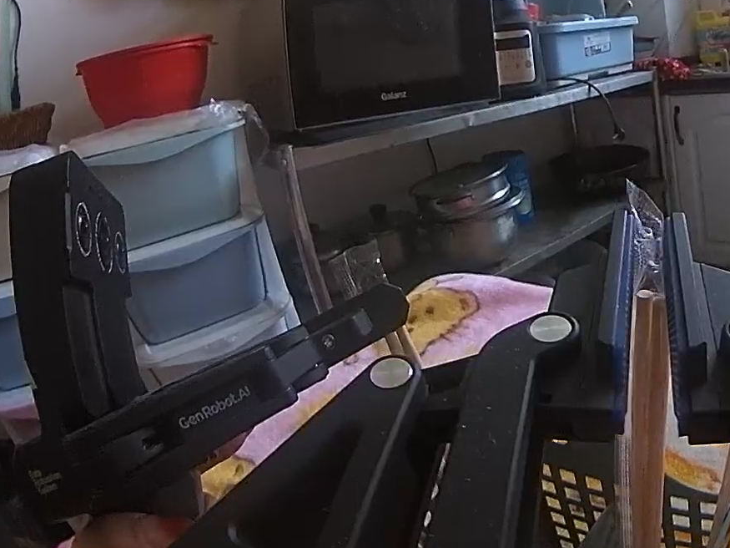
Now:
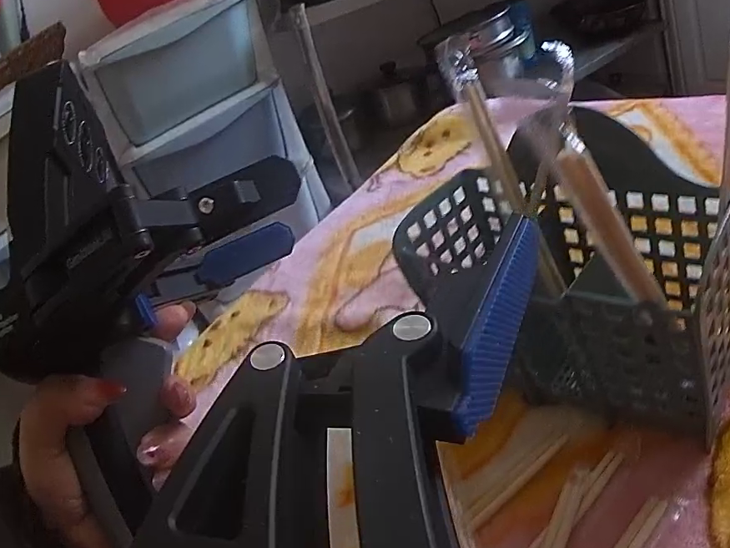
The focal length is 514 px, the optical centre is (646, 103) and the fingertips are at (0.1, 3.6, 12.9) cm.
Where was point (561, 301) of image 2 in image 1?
out of view
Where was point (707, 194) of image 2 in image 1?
[702, 498]
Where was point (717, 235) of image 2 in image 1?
out of view
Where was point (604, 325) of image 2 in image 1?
out of view
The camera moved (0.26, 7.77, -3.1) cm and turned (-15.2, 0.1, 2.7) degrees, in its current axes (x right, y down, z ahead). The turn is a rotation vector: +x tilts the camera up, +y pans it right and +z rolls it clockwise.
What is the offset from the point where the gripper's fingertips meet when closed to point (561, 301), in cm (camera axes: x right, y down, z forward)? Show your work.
Match in image 1: out of view, so can't triangulate
Estimated depth ≈ 21.0 cm
Right of the camera ≈ -3.7 cm
Down from the camera ≈ 8.6 cm
From the fingertips = (right, down, depth) − fingertips = (-3.7, 8.6, 21.0) − (0.1, 3.6, 12.9) = (-3.8, 5.0, 8.1) cm
Between the fingers? no
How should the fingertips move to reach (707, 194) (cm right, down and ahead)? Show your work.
Match in image 1: (702, 498)
Lens distortion: too large to triangulate
Estimated depth ≈ 24.9 cm
Right of the camera = (x − centre x) × depth / focal length = (707 − 646) × 24.9 / 514 = 3.0 cm
Down from the camera = (y − centre y) × depth / focal length = (194 − 103) × 24.9 / 514 = 4.4 cm
From the fingertips = (right, down, depth) − fingertips = (3.0, 4.4, 24.9) − (0.1, 3.6, 12.9) = (2.9, 0.8, 12.0) cm
Between the fingers? no
